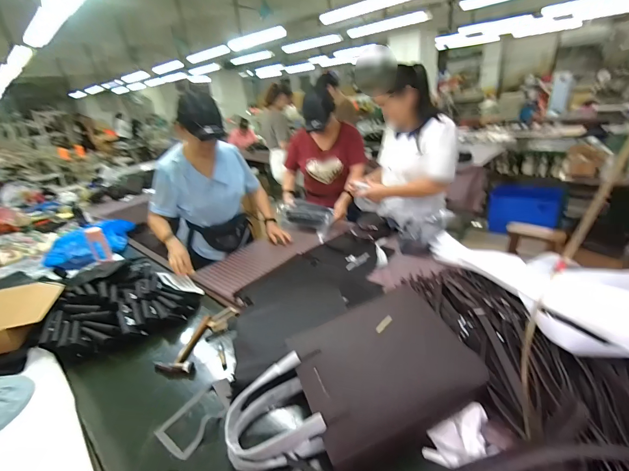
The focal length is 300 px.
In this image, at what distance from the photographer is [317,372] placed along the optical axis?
679 mm

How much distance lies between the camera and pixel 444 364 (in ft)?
2.090

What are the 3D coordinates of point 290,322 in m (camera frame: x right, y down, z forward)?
(-0.070, 0.251, 0.866)

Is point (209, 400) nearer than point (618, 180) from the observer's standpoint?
Yes

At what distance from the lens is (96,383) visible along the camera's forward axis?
902mm

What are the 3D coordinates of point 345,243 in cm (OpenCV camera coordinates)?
(14.9, 4.0, 146.1)

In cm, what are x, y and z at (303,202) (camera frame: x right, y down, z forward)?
(-5.6, -17.3, 156.9)

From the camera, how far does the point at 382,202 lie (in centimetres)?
141.9

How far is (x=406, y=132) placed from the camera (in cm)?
132.9

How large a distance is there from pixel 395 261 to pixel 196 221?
2.951 ft

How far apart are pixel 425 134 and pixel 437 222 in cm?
36.0

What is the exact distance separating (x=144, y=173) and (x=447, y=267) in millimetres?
2433

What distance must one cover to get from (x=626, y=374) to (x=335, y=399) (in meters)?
0.627

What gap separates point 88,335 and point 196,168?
0.730 meters

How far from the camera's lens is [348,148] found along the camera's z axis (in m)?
1.573

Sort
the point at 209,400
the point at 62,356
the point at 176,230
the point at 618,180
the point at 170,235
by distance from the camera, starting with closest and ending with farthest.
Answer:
the point at 209,400, the point at 62,356, the point at 170,235, the point at 176,230, the point at 618,180

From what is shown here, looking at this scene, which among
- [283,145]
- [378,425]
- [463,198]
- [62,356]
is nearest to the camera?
[378,425]

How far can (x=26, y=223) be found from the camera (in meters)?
2.054

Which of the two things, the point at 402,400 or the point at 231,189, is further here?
the point at 231,189

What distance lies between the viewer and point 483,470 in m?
0.542

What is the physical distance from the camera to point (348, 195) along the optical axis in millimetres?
1514

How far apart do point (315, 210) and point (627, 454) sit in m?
1.242
